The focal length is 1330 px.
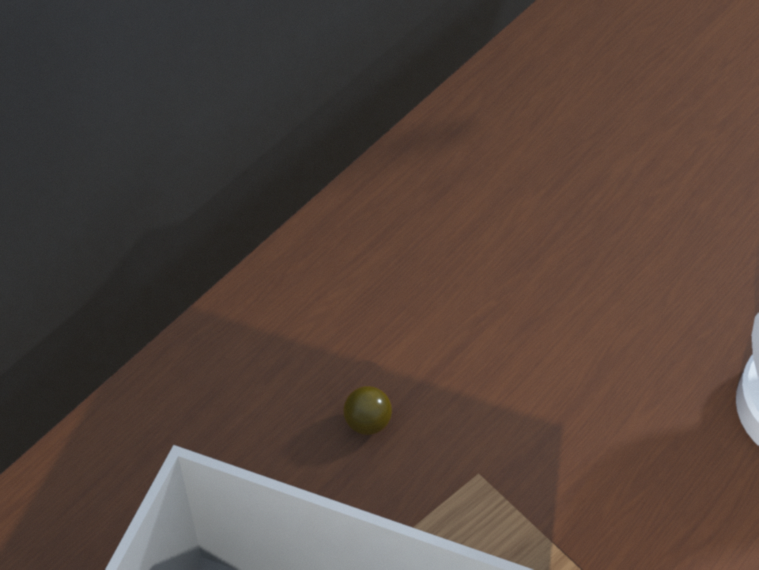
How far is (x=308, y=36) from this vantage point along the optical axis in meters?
1.54

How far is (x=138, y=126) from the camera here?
4.497 ft

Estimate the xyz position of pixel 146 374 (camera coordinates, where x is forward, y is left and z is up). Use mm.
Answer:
(1227, 215, -83)

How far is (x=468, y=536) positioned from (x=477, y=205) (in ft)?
1.22

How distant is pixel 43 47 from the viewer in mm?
1196

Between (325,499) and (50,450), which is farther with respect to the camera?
(50,450)

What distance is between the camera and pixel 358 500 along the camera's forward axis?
1149 mm

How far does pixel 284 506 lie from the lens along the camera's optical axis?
976 mm

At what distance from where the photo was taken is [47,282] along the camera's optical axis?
1.39 meters

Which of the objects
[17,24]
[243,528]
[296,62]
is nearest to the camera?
[243,528]

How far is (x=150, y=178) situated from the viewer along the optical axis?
1.44m

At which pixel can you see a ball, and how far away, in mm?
(368, 410), 1158 mm

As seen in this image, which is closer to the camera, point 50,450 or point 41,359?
point 50,450

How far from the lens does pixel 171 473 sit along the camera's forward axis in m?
0.97

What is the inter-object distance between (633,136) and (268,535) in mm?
631

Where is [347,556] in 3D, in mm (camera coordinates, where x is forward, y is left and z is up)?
(1003, 24, -205)

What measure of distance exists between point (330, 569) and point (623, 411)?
32.9 centimetres

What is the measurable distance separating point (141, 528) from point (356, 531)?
6.06 inches
